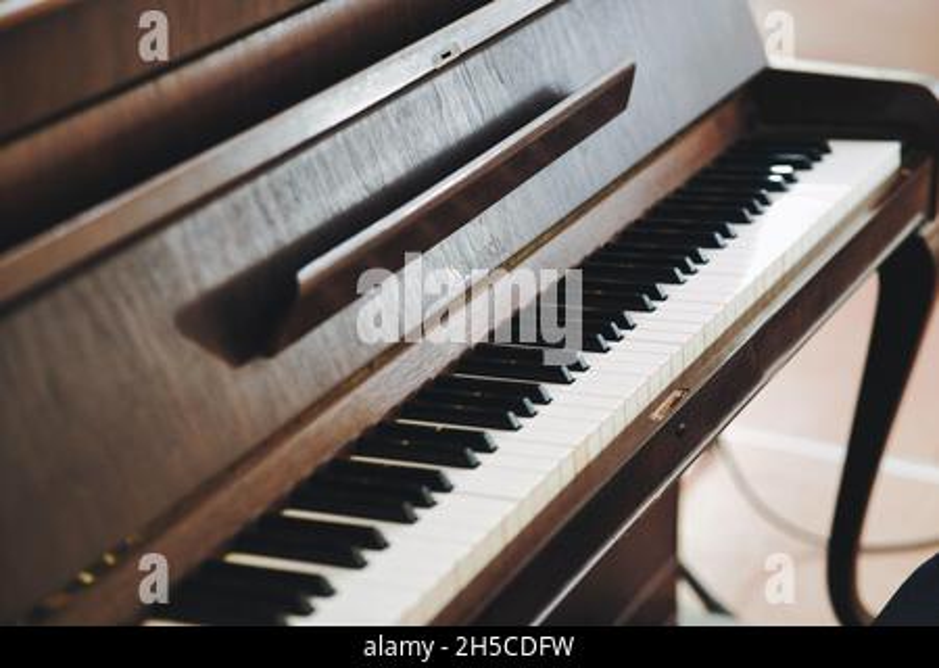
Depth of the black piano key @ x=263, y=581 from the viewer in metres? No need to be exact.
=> 1.4
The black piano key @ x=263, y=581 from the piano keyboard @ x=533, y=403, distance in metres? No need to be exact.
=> 0.3
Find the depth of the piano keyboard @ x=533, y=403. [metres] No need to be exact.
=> 1.6
